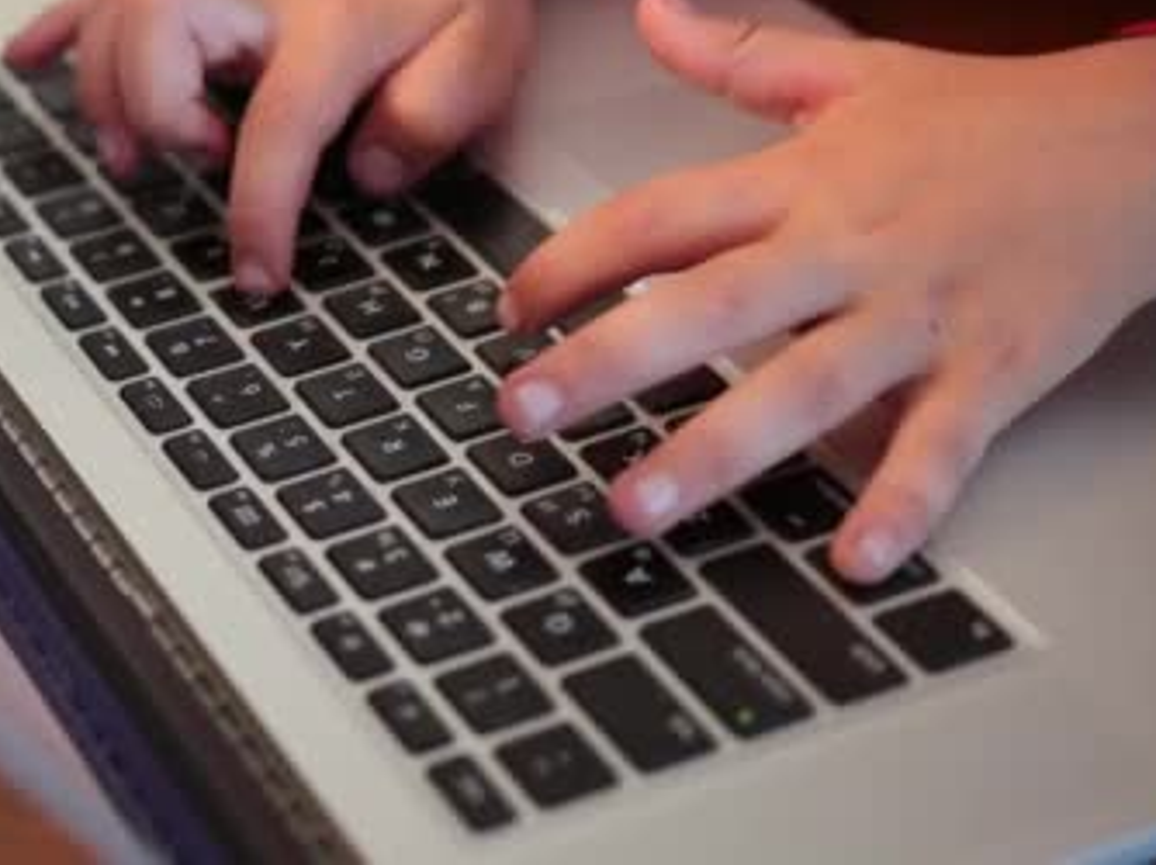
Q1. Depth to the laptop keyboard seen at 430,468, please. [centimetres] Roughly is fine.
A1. 68 cm.

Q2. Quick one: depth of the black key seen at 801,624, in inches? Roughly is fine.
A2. 25 in.

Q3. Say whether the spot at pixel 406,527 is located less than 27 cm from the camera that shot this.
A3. No.

